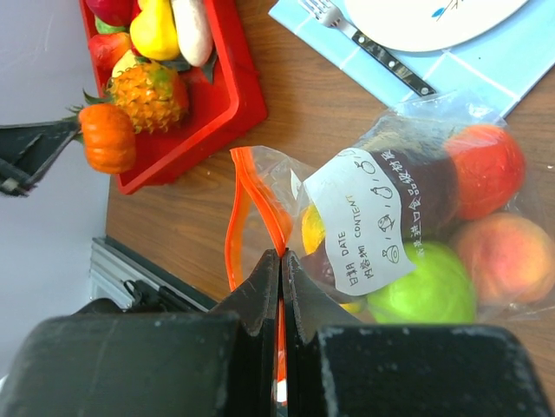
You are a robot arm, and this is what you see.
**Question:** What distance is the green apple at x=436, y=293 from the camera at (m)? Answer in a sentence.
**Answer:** From the lens, the green apple at x=436, y=293 is about 0.230 metres away.

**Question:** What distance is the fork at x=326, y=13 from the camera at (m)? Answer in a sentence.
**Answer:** From the lens, the fork at x=326, y=13 is about 0.395 metres away.

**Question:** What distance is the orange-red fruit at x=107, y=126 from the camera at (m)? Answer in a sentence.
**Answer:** From the lens, the orange-red fruit at x=107, y=126 is about 0.361 metres away.

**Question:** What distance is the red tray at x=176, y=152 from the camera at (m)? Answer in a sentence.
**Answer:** From the lens, the red tray at x=176, y=152 is about 0.460 metres away.

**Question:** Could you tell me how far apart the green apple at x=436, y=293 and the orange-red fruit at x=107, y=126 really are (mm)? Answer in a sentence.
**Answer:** The 3D distance between the green apple at x=436, y=293 and the orange-red fruit at x=107, y=126 comes to 353 millimetres.

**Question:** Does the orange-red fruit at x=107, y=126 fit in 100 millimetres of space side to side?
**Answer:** Yep.

